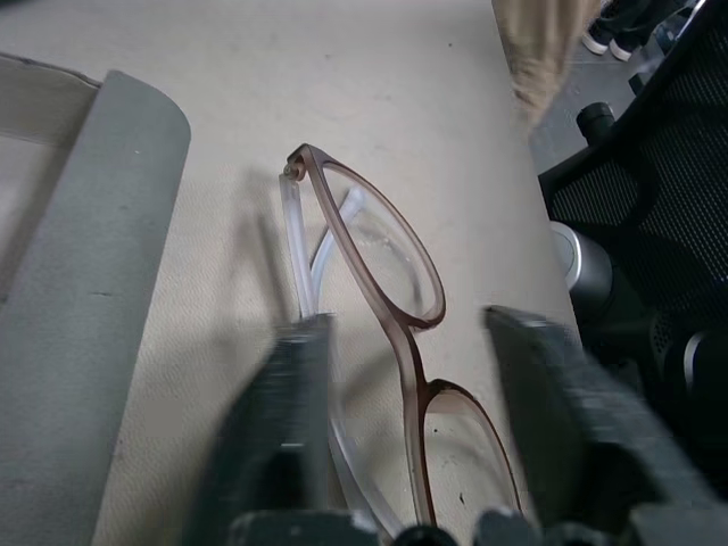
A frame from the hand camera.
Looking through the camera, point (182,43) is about 16 cm away.
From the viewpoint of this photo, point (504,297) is 15 cm away.
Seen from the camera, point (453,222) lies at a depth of 16 cm.
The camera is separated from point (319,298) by 13 cm.
